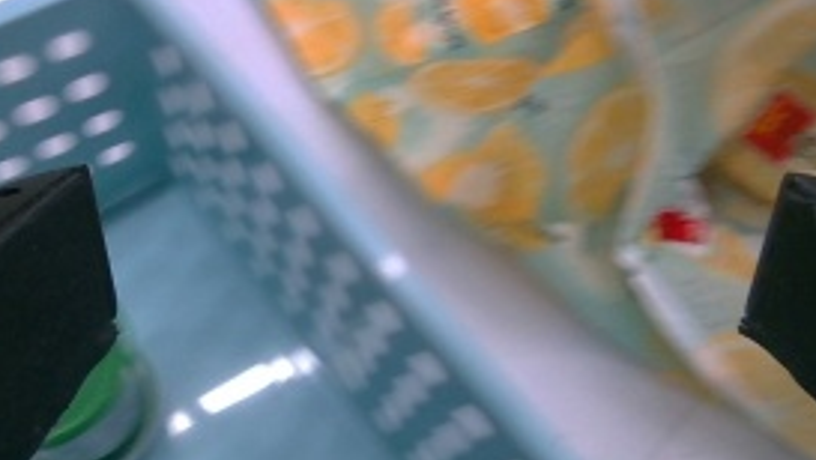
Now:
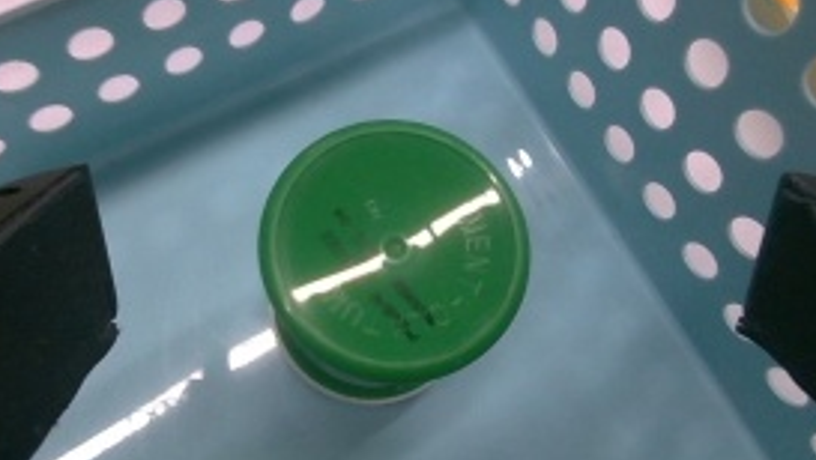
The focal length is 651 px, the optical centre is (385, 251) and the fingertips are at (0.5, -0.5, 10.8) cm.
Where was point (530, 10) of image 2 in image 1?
[201, 177]
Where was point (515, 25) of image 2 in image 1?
[199, 186]
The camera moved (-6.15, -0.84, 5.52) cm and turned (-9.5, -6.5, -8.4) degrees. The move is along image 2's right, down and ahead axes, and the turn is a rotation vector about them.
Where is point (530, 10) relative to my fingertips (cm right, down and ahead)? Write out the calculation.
Match in image 1: (201, 177)
Lens distortion: small
Corrected for the turn = (201, 177) rotated by (9.5, 6.5, 8.4) degrees = (294, 47)
Shift in x = 294 − 530 = -236 px
Pixels from centre = 294 − 385 = -91 px
Depth = (focal length × move right − pixels from centre × move ahead) / shift = (651 × (-6.15) − (-91) × 5.52) / (-236) = (-4003.65 − (-502.32)) / (-236) = -3501.33 / (-236) = 14.8 cm
Right of the camera = (x − centre x) × depth / focal length = (530 − 385) × 14.8 / 651 = 3.3 cm
Down from the camera = (y − centre y) × depth / focal length = (10 − 251) × 14.8 / 651 = -5.5 cm
From the fingertips = (right, down, depth) − fingertips = (3.3, -5.5, 14.8) − (0.5, -0.5, 10.8) = (2.8, -5.0, 4.0) cm
Between the fingers? no
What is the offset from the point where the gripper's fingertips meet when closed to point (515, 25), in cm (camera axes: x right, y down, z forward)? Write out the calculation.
Match in image 1: (199, 186)
Lens distortion: small
Corrected for the turn = (199, 186) rotated by (9.5, 6.5, 8.4) degrees = (291, 56)
Shift in x = 291 − 515 = -224 px
Pixels from centre = 291 − 385 = -94 px
Depth = (focal length × move right − pixels from centre × move ahead) / shift = (651 × (-6.15) − (-94) × 5.52) / (-224) = (-4003.65 − (-518.88)) / (-224) = -3484.77 / (-224) = 15.6 cm
Right of the camera = (x − centre x) × depth / focal length = (515 − 385) × 15.6 / 651 = 3.1 cm
Down from the camera = (y − centre y) × depth / focal length = (25 − 251) × 15.6 / 651 = -5.4 cm
From the fingertips = (right, down, depth) − fingertips = (3.1, -5.4, 15.6) − (0.5, -0.5, 10.8) = (2.6, -4.9, 4.8) cm
Between the fingers? no
